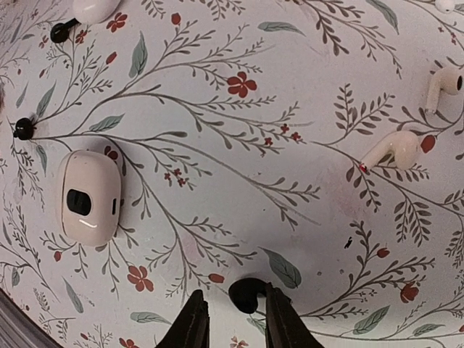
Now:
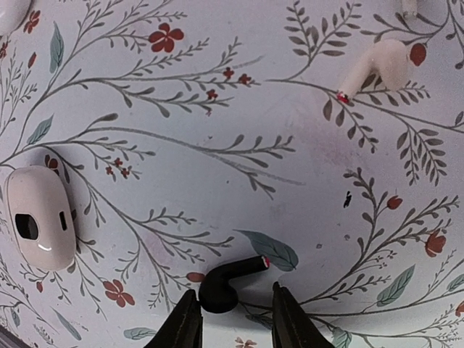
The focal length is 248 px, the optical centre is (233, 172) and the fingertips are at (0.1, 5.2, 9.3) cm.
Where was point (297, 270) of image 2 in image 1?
[298, 289]
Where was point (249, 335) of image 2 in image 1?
[244, 336]
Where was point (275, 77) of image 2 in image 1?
[318, 140]
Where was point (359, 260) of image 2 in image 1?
[346, 291]
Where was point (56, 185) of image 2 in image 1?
[115, 175]
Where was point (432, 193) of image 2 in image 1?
[414, 251]
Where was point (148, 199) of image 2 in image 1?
[196, 208]
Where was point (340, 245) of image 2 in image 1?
[335, 276]
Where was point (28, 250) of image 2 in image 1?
[71, 222]
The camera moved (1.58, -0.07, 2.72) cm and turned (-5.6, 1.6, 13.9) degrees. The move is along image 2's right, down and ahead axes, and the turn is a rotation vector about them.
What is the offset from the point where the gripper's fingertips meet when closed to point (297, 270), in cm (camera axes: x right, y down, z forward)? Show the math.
In image 1: (298, 289)
Lens distortion: too large to triangulate
Depth by eye ≈ 9.1 cm
Right of the camera ≈ 2.6 cm
Down from the camera ≈ 3.9 cm
Offset = (right, down, depth) − fingertips = (2.6, 3.9, 9.1) − (0.1, 5.2, 9.3) = (2.5, -1.3, -0.2) cm
Would the fingertips close on that exact spot? maybe
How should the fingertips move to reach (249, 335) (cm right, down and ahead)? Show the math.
In image 1: (244, 336)
Lens distortion: large, but it mostly cancels out here
With the camera's turn undone = (244, 336) rotated by (5.6, -1.6, -13.9) degrees = (271, 297)
Shift in y = 297 − 335 = -38 px
Pixels from centre = 297 − 172 = 125 px
Depth = (focal length × move down − pixels from centre × move ahead) ÷ shift = (248 × (-0.07) − 125 × 2.72) ÷ (-38) = (-17.36 − 340) ÷ (-38) = -357.36 ÷ (-38) = 9.4 cm
Right of the camera ≈ 0.7 cm
Down from the camera ≈ 7.2 cm
Offset = (right, down, depth) − fingertips = (0.7, 7.2, 9.4) − (0.1, 5.2, 9.3) = (0.6, 2.0, 0.1) cm
Would the fingertips close on that exact spot? no
